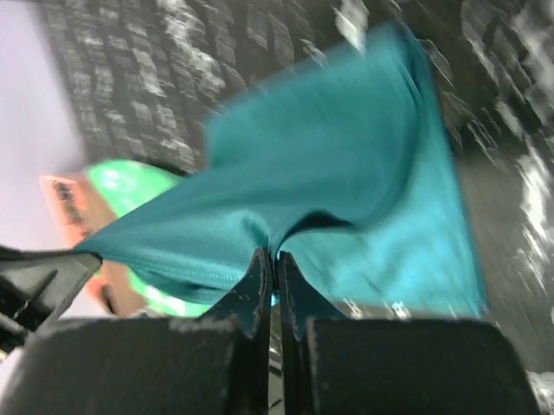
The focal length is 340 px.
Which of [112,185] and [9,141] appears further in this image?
[9,141]

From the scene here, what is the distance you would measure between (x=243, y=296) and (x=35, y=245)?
2.802 feet

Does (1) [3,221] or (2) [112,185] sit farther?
(1) [3,221]

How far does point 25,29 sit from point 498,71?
2.965 feet

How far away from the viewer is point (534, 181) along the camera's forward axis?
200 millimetres

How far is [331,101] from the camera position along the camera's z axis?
11.06 inches

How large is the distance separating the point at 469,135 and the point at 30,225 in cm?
86.0

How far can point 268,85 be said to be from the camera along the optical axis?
0.321 metres

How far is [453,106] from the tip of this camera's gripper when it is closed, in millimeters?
159

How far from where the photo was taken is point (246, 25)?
0.316 meters

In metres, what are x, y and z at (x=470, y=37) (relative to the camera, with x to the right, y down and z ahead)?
(0.113, -0.103, 0.199)

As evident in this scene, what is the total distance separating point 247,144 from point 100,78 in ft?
1.252

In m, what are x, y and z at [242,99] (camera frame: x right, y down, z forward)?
(-0.039, -0.116, 0.352)

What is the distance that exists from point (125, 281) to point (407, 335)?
2.360 ft

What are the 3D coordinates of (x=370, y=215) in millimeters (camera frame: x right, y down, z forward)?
(72, 4, 274)

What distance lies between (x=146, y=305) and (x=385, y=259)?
57.9 centimetres

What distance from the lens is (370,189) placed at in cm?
26.7

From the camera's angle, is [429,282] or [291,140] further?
[291,140]

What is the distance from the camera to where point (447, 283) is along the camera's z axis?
259 mm

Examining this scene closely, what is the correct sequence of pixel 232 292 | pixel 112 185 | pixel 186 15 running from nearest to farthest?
pixel 232 292 < pixel 186 15 < pixel 112 185

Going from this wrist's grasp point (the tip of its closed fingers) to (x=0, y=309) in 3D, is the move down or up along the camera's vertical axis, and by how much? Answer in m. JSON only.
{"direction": "down", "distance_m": 0.061}

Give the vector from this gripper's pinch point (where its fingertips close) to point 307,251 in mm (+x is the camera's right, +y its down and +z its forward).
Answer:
(29, 21, 193)

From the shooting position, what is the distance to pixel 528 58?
0.184m

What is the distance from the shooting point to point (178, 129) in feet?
1.496

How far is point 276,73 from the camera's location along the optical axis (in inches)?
12.16

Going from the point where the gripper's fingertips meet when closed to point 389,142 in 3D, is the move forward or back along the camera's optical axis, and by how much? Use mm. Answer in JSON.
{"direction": "forward", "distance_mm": 105}

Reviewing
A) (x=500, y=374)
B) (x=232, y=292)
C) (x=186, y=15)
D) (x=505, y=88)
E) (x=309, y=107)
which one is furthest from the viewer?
(x=186, y=15)
